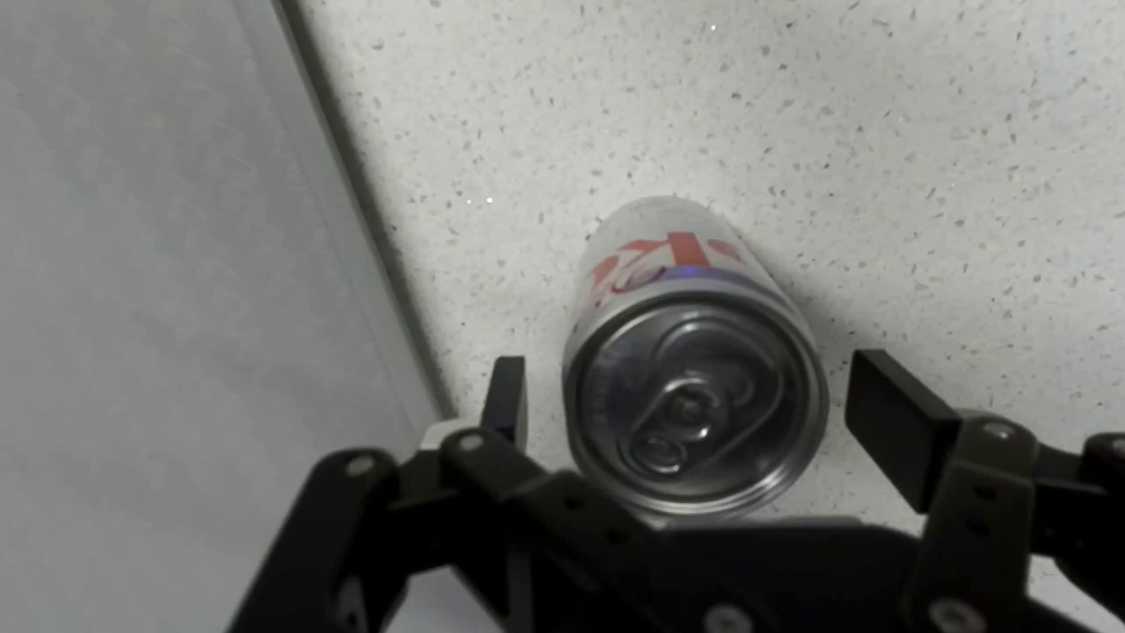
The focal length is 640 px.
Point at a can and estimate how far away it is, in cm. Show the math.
Position in the image: (693, 370)
Edge pixels: (563, 362), (814, 350)
Apparent size = sqrt((814 - 563)**2 + (362 - 350)**2) = 251 px
Real size ~ 5.3 cm
Depth = focal length * real size / apparent size = 640 * 5.3 / 251 = 13.5 cm
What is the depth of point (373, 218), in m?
0.230
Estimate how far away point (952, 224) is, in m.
0.216
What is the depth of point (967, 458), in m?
0.106
